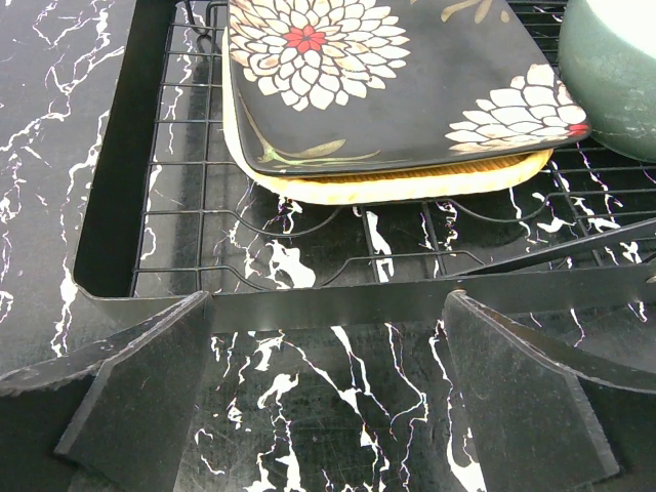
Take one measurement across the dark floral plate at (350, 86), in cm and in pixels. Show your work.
Actual size ≈ 19.7 cm
Edges: (233, 87), (564, 87)
Size in pixels = 564 - 233 = 331 px
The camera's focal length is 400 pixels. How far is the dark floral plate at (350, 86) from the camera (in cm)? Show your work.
Distance from the camera = focal length * actual size / size in pixels = 400 * 19.7 / 331 = 23.8 cm
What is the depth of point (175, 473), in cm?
11.5
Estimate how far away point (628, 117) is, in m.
0.227
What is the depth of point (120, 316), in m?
0.163
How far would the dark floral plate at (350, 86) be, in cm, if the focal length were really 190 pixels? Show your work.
Distance from the camera = focal length * actual size / size in pixels = 190 * 19.7 / 331 = 11.3 cm
